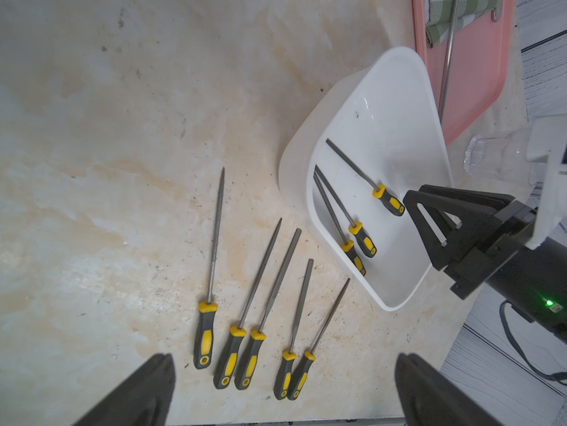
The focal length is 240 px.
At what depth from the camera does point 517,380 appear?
59.7cm

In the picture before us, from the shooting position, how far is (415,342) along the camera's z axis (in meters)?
0.51

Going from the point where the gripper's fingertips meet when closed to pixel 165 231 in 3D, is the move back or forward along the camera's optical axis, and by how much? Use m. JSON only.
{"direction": "forward", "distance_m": 0.093}

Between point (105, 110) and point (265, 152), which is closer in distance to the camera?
point (105, 110)

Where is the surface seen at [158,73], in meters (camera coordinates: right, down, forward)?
(-0.085, -0.089, 0.163)

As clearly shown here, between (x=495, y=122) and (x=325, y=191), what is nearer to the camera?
(x=325, y=191)

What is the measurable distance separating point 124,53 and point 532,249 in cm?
30.8

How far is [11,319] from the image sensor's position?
0.477 ft

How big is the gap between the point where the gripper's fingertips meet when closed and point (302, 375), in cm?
25.9

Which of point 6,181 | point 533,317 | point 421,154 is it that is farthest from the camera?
point 421,154

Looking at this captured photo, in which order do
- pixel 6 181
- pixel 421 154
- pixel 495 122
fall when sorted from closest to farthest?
pixel 6 181 < pixel 421 154 < pixel 495 122

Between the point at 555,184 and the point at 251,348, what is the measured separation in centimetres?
27.8

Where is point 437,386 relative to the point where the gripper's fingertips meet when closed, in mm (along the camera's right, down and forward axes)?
(49, -6, -23)

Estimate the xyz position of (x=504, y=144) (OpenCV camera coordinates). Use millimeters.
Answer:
(341, -99, 385)

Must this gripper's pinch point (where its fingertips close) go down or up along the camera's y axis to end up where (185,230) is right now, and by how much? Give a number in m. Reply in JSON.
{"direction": "up", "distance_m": 0.040}

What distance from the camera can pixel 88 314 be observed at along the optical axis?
0.17m

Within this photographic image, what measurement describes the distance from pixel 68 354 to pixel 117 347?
0.101 feet

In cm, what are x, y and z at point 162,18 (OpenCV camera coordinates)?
(-8.0, -11.9, 15.8)

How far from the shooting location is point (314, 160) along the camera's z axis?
171mm

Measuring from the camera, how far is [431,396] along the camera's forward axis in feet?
0.23

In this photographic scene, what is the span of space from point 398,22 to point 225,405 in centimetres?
44.4

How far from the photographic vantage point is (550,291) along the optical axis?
0.17 meters

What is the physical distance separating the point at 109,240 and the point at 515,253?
0.29 metres

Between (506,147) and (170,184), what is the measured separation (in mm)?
479

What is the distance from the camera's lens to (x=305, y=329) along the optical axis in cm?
30.8

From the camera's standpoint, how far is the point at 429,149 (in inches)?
10.68

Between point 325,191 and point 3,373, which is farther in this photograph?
point 325,191
